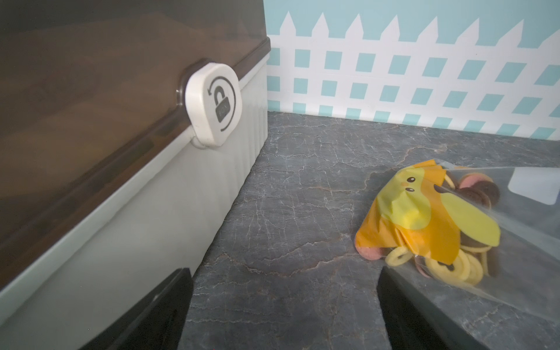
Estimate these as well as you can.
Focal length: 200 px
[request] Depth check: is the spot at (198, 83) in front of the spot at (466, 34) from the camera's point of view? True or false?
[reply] true
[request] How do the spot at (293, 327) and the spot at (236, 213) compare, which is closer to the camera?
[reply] Closer: the spot at (293, 327)
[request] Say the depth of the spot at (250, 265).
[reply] The spot at (250, 265) sits about 19.6 cm away.
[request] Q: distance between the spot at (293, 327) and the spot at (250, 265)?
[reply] approx 6.2 cm
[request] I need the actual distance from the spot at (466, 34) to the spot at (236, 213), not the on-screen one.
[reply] Around 44.4 cm, point to point.
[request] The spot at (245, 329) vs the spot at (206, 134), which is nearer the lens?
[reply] The spot at (206, 134) is in front.
